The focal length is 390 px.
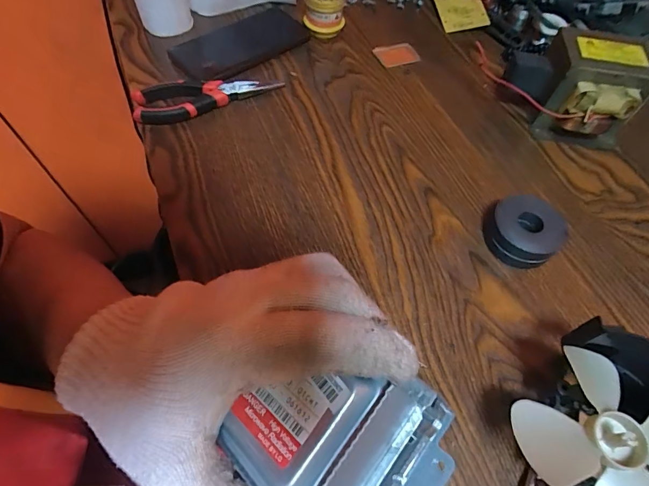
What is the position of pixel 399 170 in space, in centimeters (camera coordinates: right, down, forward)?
(7.7, -7.5, 40.1)

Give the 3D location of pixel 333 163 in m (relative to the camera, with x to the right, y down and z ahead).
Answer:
(0.010, -0.080, 0.396)

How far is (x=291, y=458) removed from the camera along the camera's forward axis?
15.7cm

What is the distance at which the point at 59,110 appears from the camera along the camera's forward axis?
703 millimetres

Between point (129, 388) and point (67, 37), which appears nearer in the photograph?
point (129, 388)

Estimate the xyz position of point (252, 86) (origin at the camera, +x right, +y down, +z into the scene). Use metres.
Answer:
(-0.079, -0.172, 0.430)

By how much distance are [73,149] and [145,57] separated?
1.232 feet

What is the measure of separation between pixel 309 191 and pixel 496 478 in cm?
26.8

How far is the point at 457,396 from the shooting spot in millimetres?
284

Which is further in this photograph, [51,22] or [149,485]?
[51,22]

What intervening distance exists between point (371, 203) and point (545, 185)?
17.6 centimetres

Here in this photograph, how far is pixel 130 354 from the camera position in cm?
17.7

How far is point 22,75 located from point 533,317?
798 mm

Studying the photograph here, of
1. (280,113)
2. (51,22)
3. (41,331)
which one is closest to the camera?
(41,331)

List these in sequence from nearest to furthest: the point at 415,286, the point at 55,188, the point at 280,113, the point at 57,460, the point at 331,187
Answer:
the point at 57,460, the point at 415,286, the point at 331,187, the point at 280,113, the point at 55,188

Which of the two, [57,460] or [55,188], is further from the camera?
[55,188]

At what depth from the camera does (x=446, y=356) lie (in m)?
0.299

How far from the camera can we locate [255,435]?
0.169m

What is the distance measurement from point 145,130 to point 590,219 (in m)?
0.449

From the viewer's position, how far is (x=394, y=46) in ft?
1.561

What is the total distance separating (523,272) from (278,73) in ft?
1.170

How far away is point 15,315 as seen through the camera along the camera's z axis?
0.266 metres

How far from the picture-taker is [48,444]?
0.727 feet
